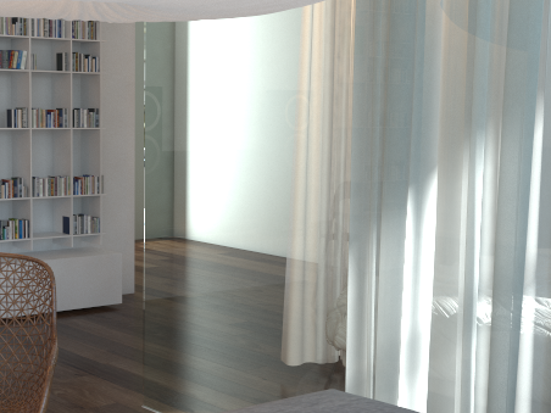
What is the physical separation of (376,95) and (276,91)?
471 mm

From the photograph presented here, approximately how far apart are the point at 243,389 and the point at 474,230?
4.05 ft

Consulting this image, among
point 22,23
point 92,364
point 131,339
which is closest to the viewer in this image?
point 92,364

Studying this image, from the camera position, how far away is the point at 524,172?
291 centimetres

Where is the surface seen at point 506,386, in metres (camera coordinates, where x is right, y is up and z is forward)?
(0.64, -0.50, 2.99)

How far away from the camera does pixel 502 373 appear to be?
2993 millimetres

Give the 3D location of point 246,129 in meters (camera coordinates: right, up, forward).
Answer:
(-0.10, 0.27, 3.80)

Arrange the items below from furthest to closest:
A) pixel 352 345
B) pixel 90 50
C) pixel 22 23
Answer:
pixel 90 50, pixel 22 23, pixel 352 345

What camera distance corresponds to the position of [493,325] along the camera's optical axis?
9.88ft

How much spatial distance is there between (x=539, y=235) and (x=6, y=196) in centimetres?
392

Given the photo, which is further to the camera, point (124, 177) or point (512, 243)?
point (124, 177)

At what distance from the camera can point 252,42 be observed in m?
3.75

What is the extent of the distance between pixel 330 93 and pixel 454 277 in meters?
0.75

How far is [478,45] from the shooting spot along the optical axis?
301 centimetres

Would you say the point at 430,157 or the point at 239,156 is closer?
the point at 430,157

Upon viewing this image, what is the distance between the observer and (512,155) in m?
2.94

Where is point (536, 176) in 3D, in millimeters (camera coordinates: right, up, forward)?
(696, 81, 2877)

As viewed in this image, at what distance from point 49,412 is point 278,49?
1758mm

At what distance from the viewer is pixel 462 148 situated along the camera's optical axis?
307 centimetres

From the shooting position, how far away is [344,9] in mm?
3398

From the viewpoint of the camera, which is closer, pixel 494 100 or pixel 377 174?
pixel 494 100

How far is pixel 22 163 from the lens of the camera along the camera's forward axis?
20.5ft

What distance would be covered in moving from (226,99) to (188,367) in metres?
1.05
